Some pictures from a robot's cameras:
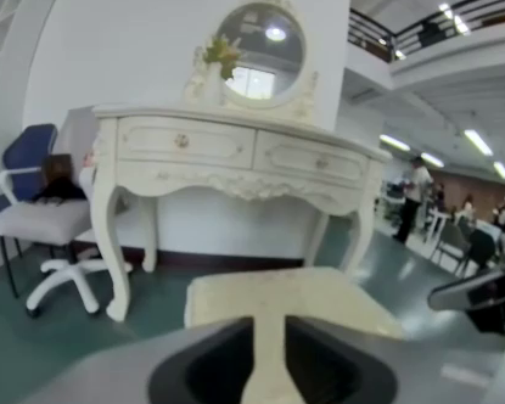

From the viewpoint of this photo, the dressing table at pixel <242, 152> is 20.5 inches away.
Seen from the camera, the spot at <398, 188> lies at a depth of 190.2 inches.
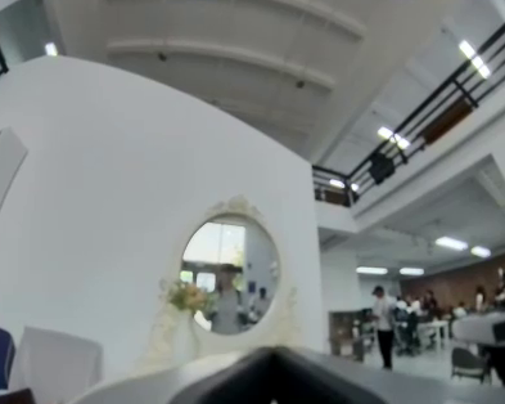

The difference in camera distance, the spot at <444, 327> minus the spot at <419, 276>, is -82.7 inches.
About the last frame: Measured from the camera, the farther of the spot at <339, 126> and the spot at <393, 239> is the spot at <339, 126>.
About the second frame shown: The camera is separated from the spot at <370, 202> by 110.6 inches.
